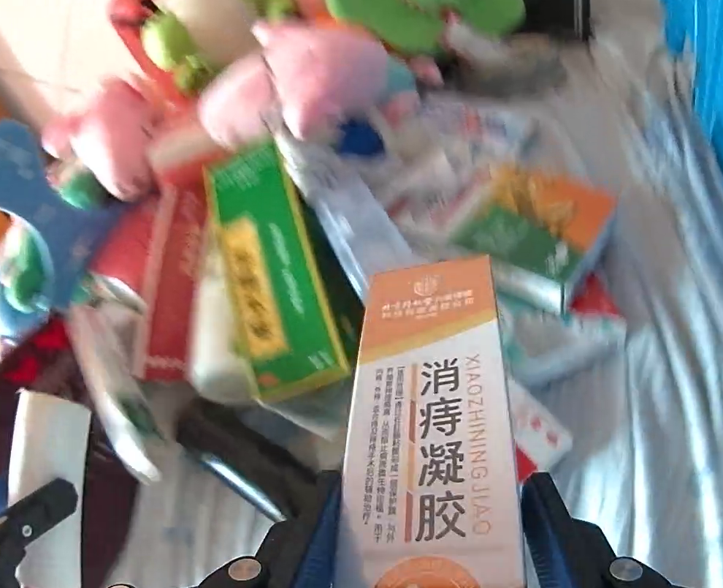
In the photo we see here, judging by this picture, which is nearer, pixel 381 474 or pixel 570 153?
pixel 381 474

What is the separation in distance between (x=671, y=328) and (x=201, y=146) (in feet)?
1.107

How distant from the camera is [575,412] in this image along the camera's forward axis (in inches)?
8.15

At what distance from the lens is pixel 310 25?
0.257 meters

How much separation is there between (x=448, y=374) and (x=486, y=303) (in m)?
0.028

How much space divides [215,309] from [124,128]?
0.179 metres

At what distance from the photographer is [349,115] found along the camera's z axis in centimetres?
28.6

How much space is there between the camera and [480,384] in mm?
117

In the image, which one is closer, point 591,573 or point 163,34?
point 591,573

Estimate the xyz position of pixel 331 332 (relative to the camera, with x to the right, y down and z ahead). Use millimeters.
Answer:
(-15, 19, 227)

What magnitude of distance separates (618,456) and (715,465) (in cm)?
5.4

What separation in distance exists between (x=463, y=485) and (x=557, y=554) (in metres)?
0.030

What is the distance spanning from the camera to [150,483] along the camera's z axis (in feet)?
0.876

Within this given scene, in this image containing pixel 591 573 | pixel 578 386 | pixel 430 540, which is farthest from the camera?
pixel 578 386

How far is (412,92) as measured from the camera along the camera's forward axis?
322 mm

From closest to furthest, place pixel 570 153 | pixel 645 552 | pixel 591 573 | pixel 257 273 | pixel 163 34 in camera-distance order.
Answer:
1. pixel 591 573
2. pixel 645 552
3. pixel 257 273
4. pixel 570 153
5. pixel 163 34

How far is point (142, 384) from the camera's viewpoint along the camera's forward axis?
31.9 centimetres

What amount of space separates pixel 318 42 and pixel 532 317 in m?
0.209

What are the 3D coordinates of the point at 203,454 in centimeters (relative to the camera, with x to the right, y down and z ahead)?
(-9.7, 9.0, 24.4)

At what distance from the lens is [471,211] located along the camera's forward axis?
0.264 metres

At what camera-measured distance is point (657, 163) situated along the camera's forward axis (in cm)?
28.0

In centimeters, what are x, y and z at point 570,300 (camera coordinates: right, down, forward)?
(11.1, 0.1, 22.3)
